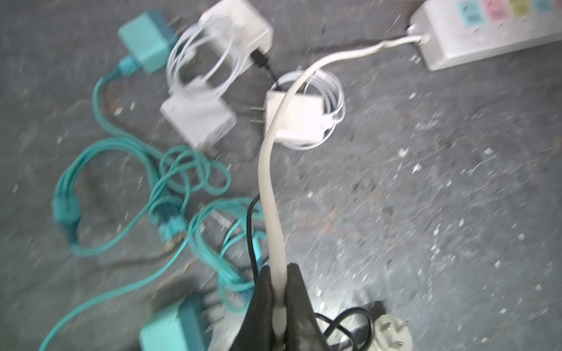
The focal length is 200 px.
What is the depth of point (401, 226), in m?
0.228
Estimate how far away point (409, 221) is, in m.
0.230
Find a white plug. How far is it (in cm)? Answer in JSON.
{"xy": [254, 31], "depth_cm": 21.1}
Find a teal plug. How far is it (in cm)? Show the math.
Pixel: (147, 35)
Opposite edges: (131, 54), (170, 28)
Size in pixels = sqrt((170 - 131)^2 + (54 - 28)^2) = 47 px
Physical size ≈ 4.6 cm
Distance = focal length * physical size / size in pixels = 200 * 4.6 / 47 = 19.6 cm
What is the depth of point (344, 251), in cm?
21.5
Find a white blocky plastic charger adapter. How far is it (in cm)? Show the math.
Pixel: (202, 118)
Opposite edges: (178, 132), (217, 97)
Size in pixels = sqrt((217 - 178)^2 + (132 - 97)^2) = 52 px
Physical size ≈ 4.9 cm
Distance = focal length * physical size / size in pixels = 200 * 4.9 / 52 = 18.8 cm
